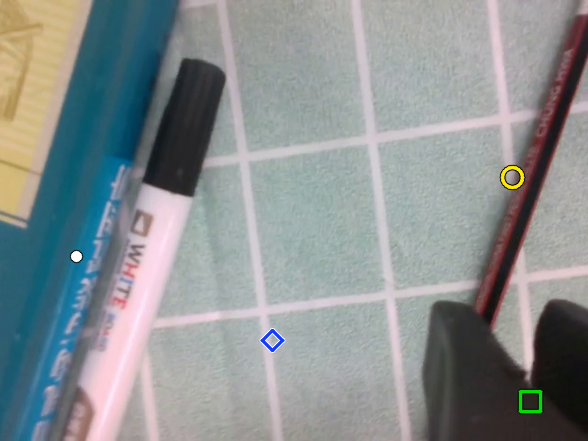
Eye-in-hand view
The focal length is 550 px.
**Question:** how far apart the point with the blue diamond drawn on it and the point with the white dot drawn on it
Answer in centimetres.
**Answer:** Estimated: 6.4 centimeters.

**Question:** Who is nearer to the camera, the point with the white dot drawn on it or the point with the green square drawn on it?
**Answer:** The point with the green square drawn on it is closer to the camera.

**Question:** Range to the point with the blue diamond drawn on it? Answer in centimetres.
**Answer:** 17.6 centimeters from the camera.

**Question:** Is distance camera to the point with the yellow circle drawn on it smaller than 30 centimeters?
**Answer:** yes

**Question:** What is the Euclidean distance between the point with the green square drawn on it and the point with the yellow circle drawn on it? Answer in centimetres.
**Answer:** About 10.8 centimeters, straight-line.

